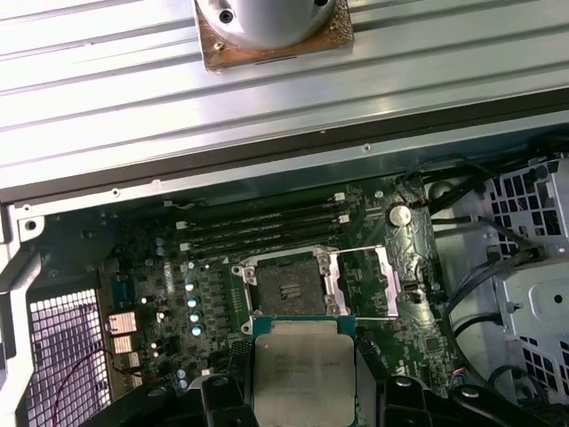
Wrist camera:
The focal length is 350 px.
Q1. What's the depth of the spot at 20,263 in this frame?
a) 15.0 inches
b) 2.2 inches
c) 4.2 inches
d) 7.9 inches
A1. d)

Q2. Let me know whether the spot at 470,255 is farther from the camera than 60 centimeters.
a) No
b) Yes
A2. a)

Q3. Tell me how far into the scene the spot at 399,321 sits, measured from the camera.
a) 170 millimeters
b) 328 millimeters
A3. b)

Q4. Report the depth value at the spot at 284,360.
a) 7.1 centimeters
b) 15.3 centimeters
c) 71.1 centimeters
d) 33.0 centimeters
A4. b)

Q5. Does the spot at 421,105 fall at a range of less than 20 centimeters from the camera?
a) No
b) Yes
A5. a)

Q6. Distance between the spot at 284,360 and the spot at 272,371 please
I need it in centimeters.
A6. 0.7 centimeters

